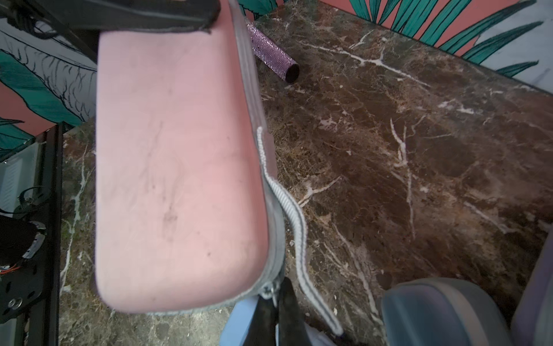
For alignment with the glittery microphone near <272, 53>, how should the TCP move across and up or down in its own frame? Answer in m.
left by 0.007m, up by 0.121m
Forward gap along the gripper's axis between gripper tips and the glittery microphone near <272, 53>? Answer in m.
approx. 0.376m
